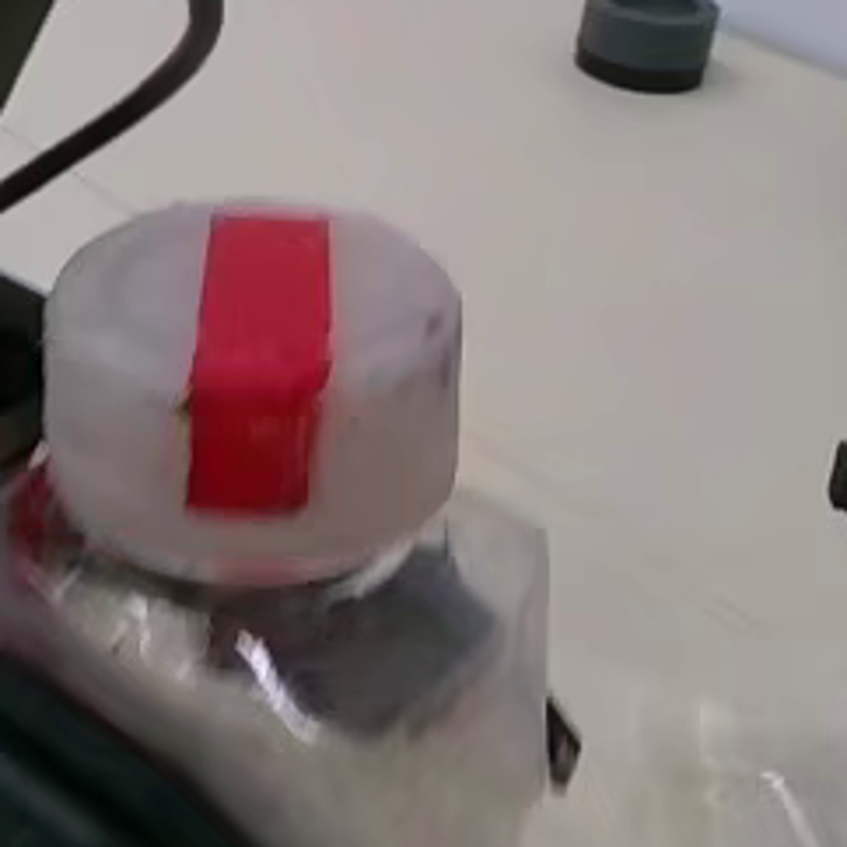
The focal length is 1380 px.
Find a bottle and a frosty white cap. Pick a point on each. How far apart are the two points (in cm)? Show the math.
Bottle: pixel (239, 554), depth ≈ 11.7 cm
Frosty white cap: pixel (246, 358), depth ≈ 11.1 cm
Gap across the image ≈ 1.7 cm
Depth gap = 11.7 - 11.1 = 0.6 cm
Distance = sqrt(gap across the image^2 + depth gap^2) = sqrt(1.7^2 + 0.6^2) = 1.8 cm
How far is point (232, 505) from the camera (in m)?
0.12
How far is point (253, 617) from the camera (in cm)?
12.0
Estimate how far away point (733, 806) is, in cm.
30.0
